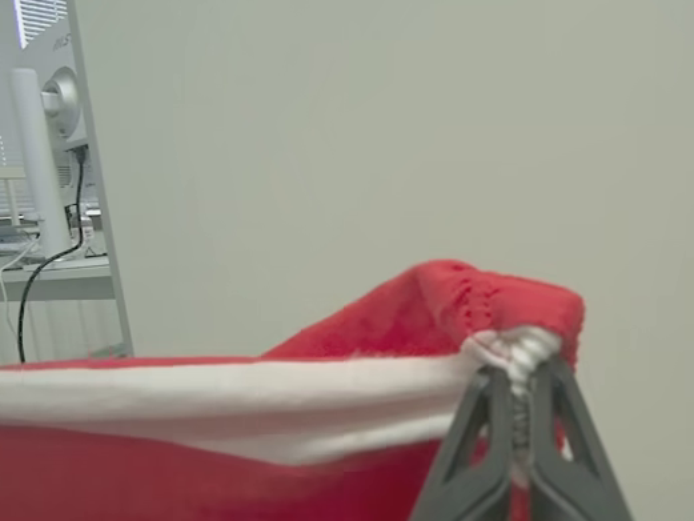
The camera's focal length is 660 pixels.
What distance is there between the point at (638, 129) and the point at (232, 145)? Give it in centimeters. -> 55.6 cm
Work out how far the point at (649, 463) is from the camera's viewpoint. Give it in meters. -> 0.596 m
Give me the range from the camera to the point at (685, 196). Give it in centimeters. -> 55.9 cm
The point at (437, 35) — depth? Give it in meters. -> 0.718 m
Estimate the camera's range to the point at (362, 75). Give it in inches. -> 31.1 in
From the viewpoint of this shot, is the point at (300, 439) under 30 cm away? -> Yes
